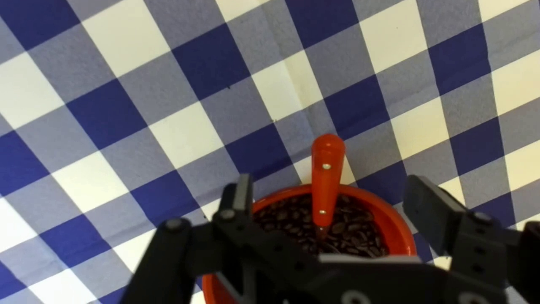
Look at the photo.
**Question:** So which is further, the spoon located at [327, 169] or the surface at [152, 188]?
(A) the spoon located at [327, 169] (B) the surface at [152, 188]
**Answer:** (B) the surface at [152, 188]

**Question:** The surface at [420, 46] is how far from the camera?
(A) 0.339 metres (B) 0.242 metres (C) 0.173 metres (D) 0.475 metres
**Answer:** (B) 0.242 metres

**Question:** the depth at the surface at [33, 12]?
(A) 0.125 metres (B) 0.207 metres
**Answer:** (B) 0.207 metres

**Question:** Distance of the surface at [449, 243] from the lens?
(A) 0.124 metres (B) 0.073 metres (C) 0.025 metres (D) 0.043 metres
**Answer:** (A) 0.124 metres

